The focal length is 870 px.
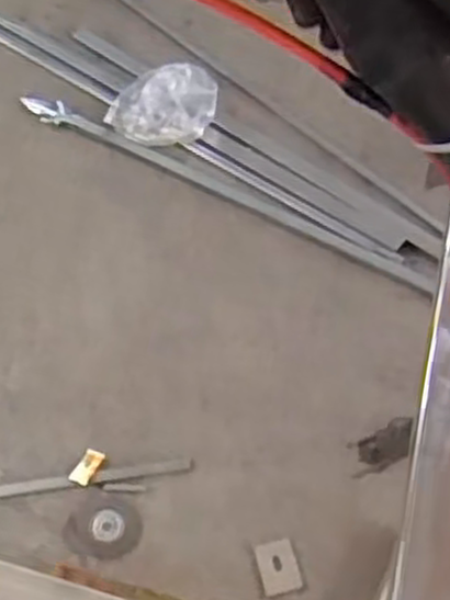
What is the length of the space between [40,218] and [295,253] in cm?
57.8

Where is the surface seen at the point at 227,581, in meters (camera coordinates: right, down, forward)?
(0.003, 0.461, 1.487)

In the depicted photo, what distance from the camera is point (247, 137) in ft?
6.431

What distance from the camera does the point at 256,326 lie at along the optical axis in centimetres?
173.8

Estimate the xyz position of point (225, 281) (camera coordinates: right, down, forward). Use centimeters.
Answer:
(0.0, -4.0, 179.2)

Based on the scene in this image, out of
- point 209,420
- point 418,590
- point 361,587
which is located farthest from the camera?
point 209,420

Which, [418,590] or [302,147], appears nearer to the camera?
[418,590]

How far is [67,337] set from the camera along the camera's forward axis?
1776mm

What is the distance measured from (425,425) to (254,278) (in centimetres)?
119.8

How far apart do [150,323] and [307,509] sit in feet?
1.567

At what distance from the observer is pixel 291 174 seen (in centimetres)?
192.7

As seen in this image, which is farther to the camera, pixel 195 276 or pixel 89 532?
pixel 195 276

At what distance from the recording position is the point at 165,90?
6.590ft

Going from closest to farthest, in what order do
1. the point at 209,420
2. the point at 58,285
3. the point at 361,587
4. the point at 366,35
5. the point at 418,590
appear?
the point at 366,35
the point at 418,590
the point at 361,587
the point at 209,420
the point at 58,285

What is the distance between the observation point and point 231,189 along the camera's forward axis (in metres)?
1.917

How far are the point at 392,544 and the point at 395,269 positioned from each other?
566mm

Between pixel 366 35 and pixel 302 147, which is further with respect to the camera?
pixel 302 147

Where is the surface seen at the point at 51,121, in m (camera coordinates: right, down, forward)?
(-0.424, -0.435, 2.061)

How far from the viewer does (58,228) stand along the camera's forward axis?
6.242 ft

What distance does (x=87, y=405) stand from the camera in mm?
1689

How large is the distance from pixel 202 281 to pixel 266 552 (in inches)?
21.84

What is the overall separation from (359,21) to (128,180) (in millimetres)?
1573

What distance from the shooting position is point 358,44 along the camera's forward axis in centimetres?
41.9
